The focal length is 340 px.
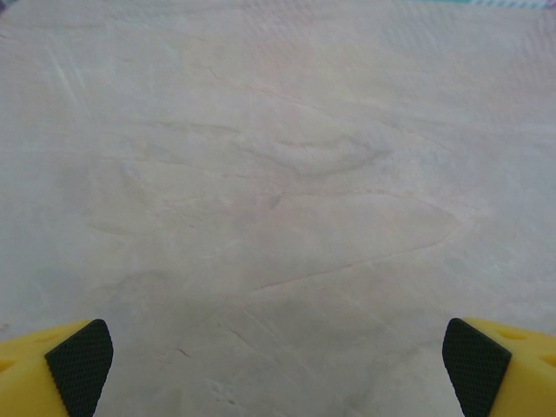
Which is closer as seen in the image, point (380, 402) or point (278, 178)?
point (380, 402)

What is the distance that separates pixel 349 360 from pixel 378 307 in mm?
28

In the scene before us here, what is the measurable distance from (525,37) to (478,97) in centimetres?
12.7

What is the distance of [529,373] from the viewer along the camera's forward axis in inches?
2.53

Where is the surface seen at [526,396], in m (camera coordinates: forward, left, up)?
(0.065, -0.049, -0.036)

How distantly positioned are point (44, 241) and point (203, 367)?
10.3cm

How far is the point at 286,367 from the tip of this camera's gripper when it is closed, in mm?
55

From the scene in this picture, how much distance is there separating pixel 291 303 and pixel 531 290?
11.7cm

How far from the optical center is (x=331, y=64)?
274 mm

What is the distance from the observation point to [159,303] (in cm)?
15.3

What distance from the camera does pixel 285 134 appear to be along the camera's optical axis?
0.22 meters

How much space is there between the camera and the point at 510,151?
8.75 inches

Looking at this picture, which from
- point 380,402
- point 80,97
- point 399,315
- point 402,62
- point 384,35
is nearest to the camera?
point 380,402

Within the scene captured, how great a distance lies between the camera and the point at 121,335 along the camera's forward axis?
0.14 meters

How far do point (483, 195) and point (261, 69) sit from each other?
18.0cm

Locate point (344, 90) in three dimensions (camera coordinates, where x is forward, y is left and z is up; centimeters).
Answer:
(25.4, -5.3, 8.9)

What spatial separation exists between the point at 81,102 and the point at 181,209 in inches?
4.79

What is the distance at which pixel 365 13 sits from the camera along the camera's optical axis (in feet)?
1.09

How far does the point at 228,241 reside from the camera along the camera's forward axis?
0.569 feet

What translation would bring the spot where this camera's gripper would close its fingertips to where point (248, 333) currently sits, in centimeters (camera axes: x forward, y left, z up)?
(5.4, 1.2, -1.8)

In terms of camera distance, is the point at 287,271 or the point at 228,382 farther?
the point at 287,271

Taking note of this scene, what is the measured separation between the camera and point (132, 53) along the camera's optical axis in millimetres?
273

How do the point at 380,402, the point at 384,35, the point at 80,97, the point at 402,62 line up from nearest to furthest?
the point at 380,402
the point at 80,97
the point at 402,62
the point at 384,35

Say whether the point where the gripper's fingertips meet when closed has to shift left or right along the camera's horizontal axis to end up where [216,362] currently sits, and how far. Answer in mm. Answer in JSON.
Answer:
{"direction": "left", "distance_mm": 24}

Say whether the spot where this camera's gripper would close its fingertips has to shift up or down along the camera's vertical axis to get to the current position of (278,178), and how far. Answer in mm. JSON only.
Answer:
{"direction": "up", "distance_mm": 53}

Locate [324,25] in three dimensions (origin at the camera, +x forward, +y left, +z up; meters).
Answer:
(0.314, -0.048, 0.170)
